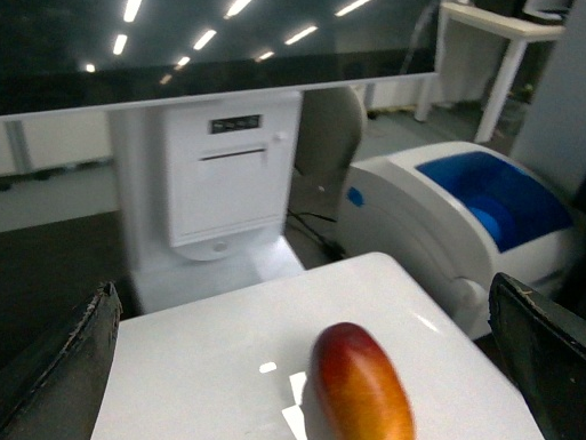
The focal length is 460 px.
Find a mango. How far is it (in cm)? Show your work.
Pixel: (362, 394)
Opposite edges: (321, 409), (398, 377)
Apparent size = √((398 - 321)² + (409 - 377)²) = 83 px
Real size ≈ 6.0 cm
Depth = focal length × real size / apparent size = 460 × 6.0 / 83 = 33.3 cm
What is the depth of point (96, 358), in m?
0.087
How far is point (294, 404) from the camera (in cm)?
36.1
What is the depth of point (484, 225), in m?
0.457
